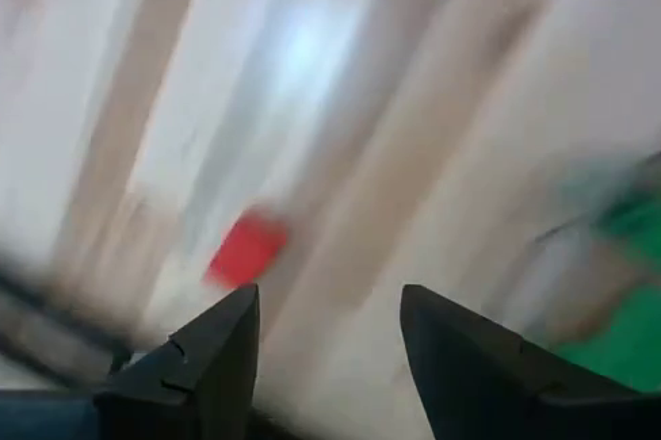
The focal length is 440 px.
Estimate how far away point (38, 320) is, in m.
0.326
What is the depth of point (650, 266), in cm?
24.2
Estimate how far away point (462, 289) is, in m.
0.269
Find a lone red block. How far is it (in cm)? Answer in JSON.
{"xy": [248, 247], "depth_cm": 27.6}
